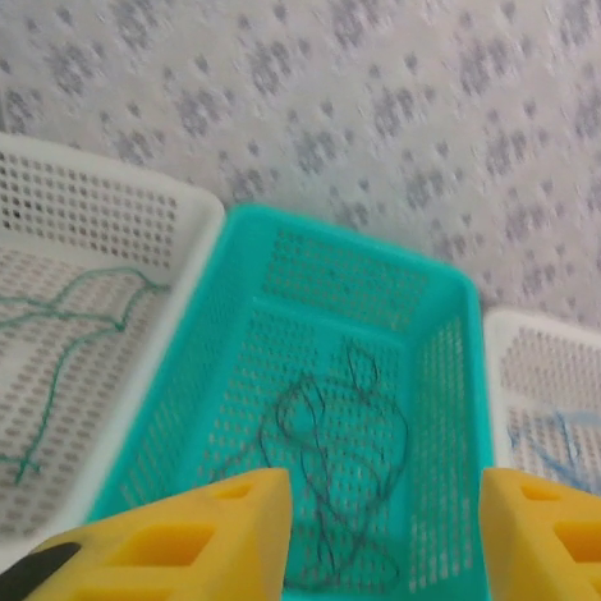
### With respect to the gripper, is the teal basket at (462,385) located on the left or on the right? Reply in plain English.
The teal basket at (462,385)? right.

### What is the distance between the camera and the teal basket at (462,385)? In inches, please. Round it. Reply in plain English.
Roughly 18 in.

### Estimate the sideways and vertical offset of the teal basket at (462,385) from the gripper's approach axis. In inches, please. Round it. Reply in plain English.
Move 3 in to the right and 7 in down.

